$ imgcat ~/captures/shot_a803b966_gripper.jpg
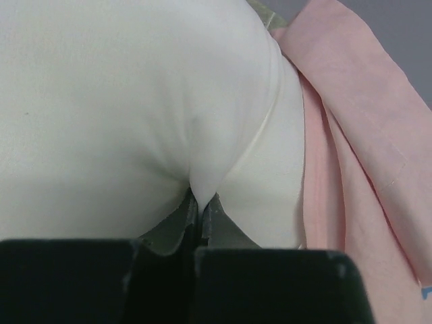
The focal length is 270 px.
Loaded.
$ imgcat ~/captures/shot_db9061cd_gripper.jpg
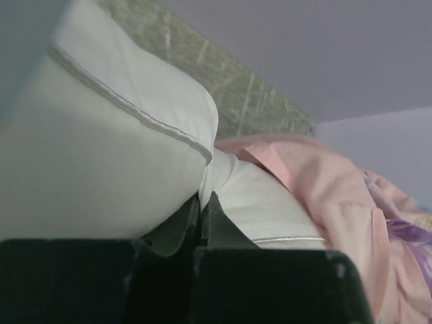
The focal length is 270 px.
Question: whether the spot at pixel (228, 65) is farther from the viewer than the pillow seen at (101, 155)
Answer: Yes

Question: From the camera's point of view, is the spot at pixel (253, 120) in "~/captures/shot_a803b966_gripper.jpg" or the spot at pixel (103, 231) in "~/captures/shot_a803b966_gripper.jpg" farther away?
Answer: The spot at pixel (253, 120) in "~/captures/shot_a803b966_gripper.jpg"

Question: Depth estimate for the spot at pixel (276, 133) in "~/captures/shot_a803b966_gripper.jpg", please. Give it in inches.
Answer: Around 6.9 inches

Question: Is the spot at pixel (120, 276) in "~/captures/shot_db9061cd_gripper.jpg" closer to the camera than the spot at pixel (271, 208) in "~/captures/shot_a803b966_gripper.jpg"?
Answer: Yes

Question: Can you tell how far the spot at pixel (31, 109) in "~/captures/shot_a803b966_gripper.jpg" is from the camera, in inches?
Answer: Around 4.8 inches

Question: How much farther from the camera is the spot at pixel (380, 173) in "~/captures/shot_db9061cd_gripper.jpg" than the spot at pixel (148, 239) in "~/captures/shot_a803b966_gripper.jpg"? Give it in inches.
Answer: 25.8 inches

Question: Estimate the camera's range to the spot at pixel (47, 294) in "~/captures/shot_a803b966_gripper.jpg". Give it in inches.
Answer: Around 1.2 inches

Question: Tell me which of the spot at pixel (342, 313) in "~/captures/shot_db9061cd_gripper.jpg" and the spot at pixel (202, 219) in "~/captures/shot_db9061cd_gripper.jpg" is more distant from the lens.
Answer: The spot at pixel (202, 219) in "~/captures/shot_db9061cd_gripper.jpg"

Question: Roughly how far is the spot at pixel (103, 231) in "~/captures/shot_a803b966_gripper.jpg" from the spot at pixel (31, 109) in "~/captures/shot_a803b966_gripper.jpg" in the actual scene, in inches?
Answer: Around 2.7 inches

